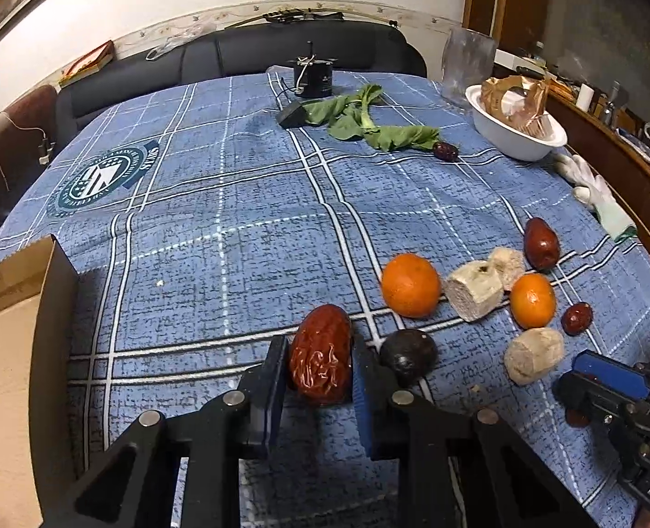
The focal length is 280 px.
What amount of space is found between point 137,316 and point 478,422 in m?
0.17

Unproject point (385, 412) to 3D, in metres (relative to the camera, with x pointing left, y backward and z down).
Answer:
(-0.019, -0.076, 0.045)

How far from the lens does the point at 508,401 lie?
11.0 centimetres

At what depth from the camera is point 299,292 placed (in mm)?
149

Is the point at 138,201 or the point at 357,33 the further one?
the point at 357,33

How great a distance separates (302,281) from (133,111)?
47.5 centimetres

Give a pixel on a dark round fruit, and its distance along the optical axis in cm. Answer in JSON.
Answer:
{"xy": [408, 356], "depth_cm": 11.1}

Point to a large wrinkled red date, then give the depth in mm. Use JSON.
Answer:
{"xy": [321, 356], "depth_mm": 106}

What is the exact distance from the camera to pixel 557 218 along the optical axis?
0.20 m

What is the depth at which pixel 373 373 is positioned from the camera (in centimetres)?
9.4

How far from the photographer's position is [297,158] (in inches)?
9.26

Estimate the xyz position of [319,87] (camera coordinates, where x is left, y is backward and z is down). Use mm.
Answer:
(6, -349, -254)

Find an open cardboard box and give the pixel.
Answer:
[3, 356]

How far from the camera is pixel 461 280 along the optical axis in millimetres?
127

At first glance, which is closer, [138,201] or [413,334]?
[413,334]

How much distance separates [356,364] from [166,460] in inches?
2.95

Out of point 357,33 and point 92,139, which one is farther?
point 357,33

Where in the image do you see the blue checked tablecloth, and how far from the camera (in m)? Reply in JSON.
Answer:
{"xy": [228, 218], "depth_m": 0.181}

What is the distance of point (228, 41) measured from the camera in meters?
0.86

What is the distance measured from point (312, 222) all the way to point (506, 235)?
5.81 inches

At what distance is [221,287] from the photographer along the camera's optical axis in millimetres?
149
